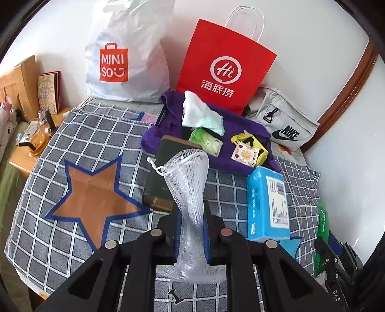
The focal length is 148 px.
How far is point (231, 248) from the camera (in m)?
0.060
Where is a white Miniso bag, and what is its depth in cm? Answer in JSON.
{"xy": [125, 55], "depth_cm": 22.6}
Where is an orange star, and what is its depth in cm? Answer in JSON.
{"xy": [94, 199], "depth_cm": 21.3}
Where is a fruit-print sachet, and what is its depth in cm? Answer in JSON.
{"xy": [247, 155], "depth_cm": 36.2}
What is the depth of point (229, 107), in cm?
42.8
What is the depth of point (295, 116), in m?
0.411
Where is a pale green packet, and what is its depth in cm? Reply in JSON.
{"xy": [207, 143], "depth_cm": 33.0}
